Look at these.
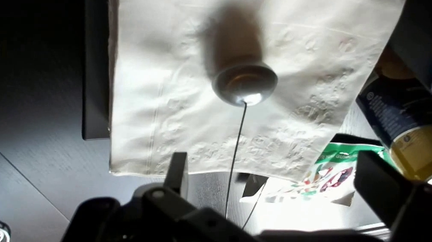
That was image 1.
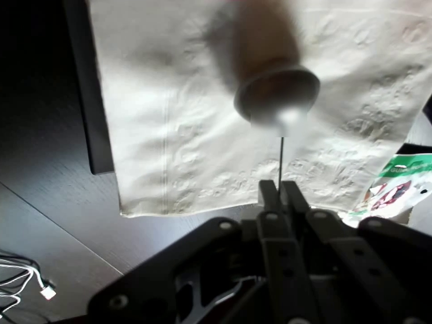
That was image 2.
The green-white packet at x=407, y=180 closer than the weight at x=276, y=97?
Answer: no
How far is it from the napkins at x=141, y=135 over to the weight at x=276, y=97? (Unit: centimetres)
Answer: 7.1 centimeters
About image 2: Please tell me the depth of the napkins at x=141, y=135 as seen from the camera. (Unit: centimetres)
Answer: 17.1 centimeters
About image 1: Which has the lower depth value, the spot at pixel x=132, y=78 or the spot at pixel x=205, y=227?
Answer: the spot at pixel x=205, y=227
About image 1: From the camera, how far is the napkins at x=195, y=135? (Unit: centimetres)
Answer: 23.4 centimeters
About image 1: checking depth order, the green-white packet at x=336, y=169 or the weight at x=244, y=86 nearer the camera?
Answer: the weight
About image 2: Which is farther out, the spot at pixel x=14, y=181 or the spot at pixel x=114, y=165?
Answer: the spot at pixel x=14, y=181
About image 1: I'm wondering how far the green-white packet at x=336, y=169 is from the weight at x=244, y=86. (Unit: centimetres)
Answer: 31.4 centimeters
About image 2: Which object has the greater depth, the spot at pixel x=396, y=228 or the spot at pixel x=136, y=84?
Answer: the spot at pixel x=136, y=84
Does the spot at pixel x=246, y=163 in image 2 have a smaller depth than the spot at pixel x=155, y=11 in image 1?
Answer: no
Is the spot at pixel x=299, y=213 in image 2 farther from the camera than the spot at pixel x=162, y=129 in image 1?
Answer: no
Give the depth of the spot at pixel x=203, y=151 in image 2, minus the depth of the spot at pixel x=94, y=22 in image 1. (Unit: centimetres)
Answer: -3.2 centimeters
